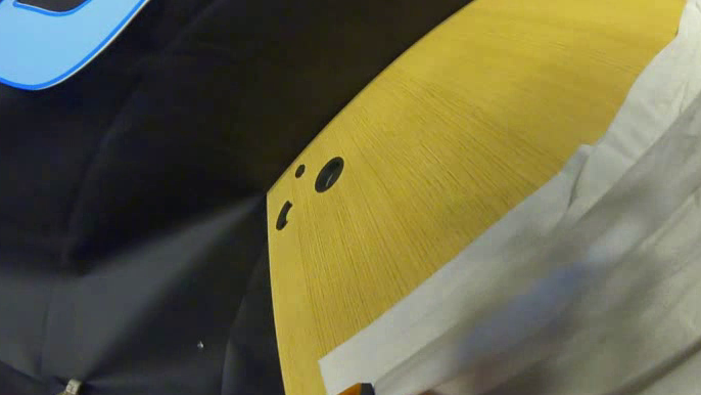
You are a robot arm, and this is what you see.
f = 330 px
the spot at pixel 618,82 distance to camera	16 cm
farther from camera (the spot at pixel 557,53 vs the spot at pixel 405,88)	The spot at pixel 405,88
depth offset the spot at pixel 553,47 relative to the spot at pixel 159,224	-25 cm
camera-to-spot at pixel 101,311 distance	39 cm
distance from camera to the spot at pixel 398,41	41 cm
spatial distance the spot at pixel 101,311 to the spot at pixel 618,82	70 cm
